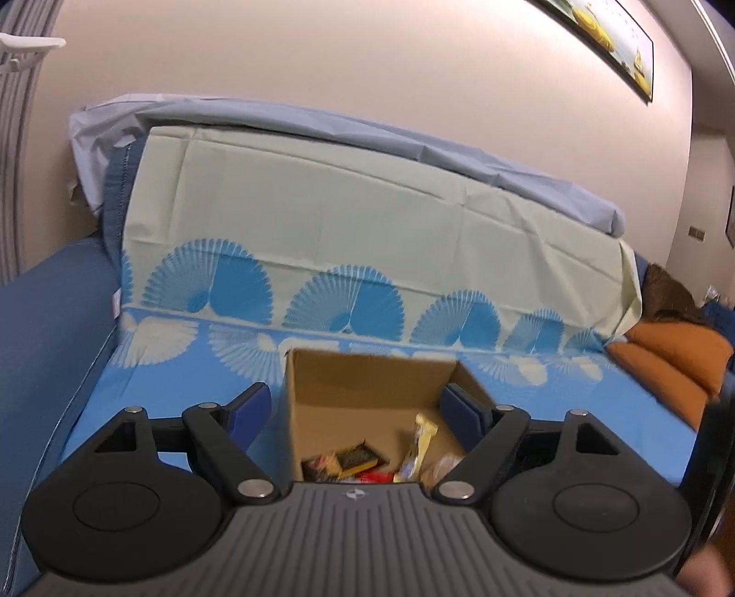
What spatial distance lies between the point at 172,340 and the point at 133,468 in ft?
2.021

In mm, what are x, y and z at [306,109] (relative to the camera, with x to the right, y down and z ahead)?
(-110, -418, 630)

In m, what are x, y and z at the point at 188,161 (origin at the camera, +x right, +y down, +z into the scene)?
(-0.330, -0.283, 0.560)

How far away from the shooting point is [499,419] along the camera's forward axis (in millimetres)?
98

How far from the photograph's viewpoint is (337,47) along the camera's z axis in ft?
2.155

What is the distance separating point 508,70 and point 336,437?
1.062 m

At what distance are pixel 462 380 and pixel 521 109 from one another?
84.7 centimetres

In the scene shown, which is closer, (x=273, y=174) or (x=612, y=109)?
(x=273, y=174)

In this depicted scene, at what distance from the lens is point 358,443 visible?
45.4 cm

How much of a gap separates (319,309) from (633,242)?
4.658 ft

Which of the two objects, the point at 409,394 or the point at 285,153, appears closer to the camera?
the point at 409,394

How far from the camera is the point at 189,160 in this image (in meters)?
0.561

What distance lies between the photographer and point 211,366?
57.0 centimetres

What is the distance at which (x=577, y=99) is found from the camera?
852 millimetres

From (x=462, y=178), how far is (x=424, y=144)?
0.127 m

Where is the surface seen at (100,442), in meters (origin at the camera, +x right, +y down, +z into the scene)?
(-0.068, 0.036, 0.066)

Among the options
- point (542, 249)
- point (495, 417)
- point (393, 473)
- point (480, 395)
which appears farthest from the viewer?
point (542, 249)

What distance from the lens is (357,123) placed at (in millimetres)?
666

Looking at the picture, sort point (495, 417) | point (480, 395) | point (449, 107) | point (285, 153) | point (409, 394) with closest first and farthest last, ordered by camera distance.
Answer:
1. point (495, 417)
2. point (480, 395)
3. point (409, 394)
4. point (285, 153)
5. point (449, 107)

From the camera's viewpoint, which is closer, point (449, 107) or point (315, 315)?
point (315, 315)

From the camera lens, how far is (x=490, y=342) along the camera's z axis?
868mm

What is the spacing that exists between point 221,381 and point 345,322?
29.5 cm

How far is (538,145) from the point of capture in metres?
0.878
